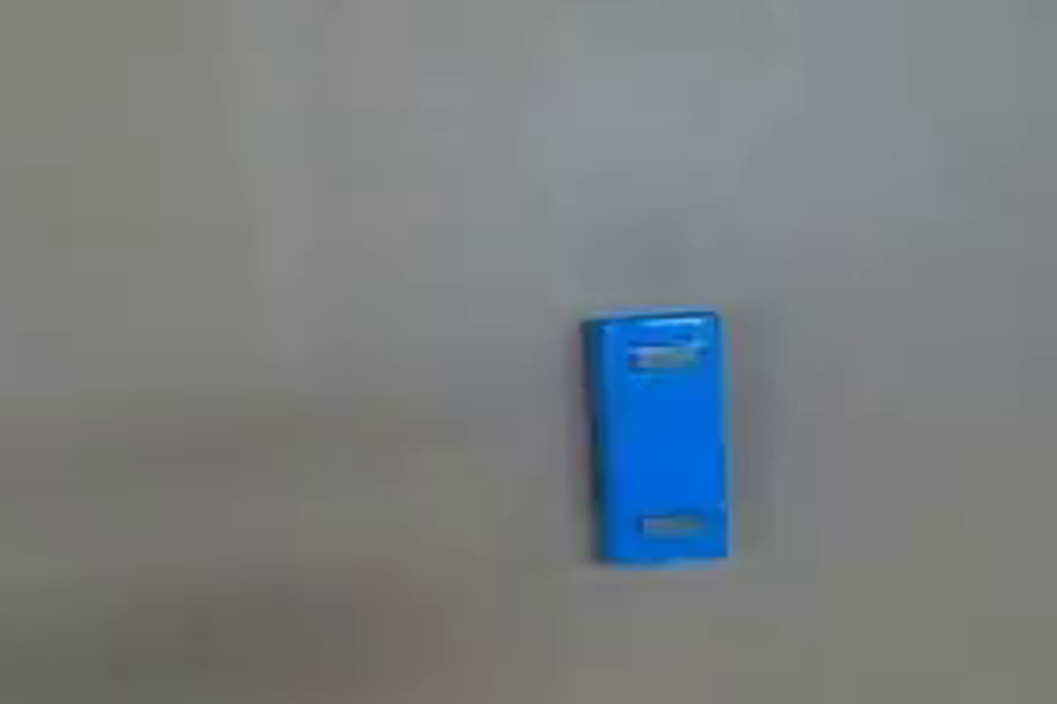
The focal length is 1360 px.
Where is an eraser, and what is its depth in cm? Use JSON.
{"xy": [656, 432], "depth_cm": 58.0}
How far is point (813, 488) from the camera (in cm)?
61.3
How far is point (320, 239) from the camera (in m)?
0.596
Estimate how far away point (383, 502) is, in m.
0.610
